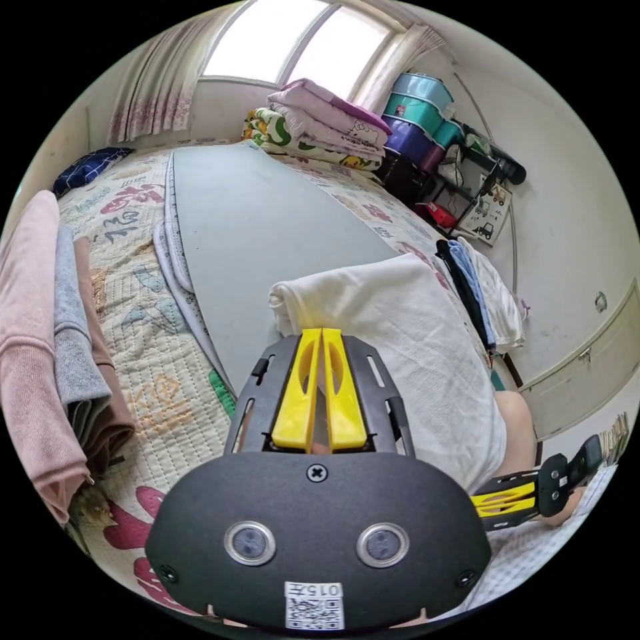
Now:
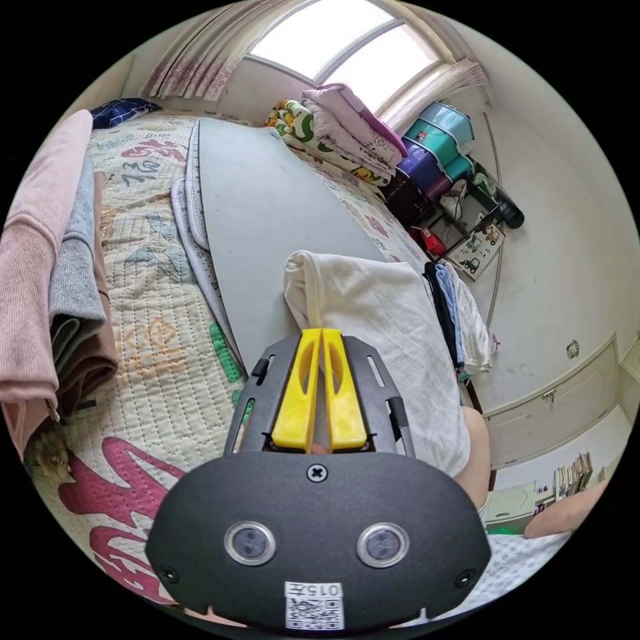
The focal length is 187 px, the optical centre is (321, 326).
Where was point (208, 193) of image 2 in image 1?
[187, 232]
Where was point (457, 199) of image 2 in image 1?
[455, 165]
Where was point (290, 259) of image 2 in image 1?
[272, 292]
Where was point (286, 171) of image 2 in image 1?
[268, 181]
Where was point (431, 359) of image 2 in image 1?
[454, 363]
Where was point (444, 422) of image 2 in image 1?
[474, 428]
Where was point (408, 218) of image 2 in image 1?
[410, 195]
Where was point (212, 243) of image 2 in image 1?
[196, 287]
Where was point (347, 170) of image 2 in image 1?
[335, 162]
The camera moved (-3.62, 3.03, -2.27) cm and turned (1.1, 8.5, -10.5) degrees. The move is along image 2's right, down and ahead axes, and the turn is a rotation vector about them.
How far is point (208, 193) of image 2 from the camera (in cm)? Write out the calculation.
In image 1: (187, 232)
Lens distortion: too large to triangulate
Estimated depth ≈ 24.7 cm
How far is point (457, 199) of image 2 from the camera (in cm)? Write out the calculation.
In image 1: (455, 165)
Lens distortion: too large to triangulate
Estimated depth ≈ 147.1 cm
